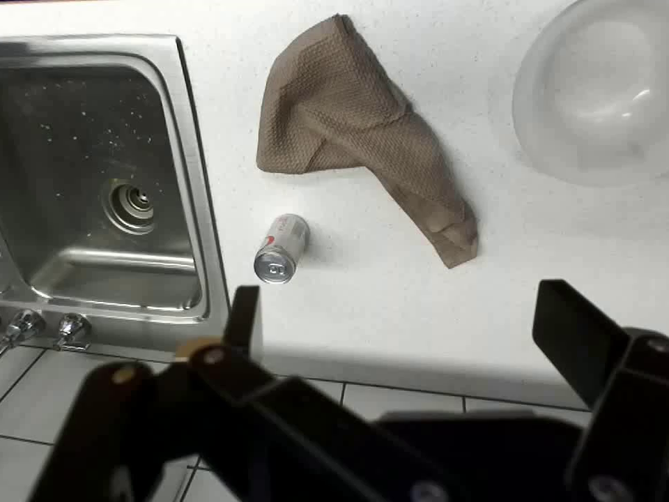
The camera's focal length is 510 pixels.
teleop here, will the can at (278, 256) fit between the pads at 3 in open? Yes
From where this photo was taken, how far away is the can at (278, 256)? Around 68 cm
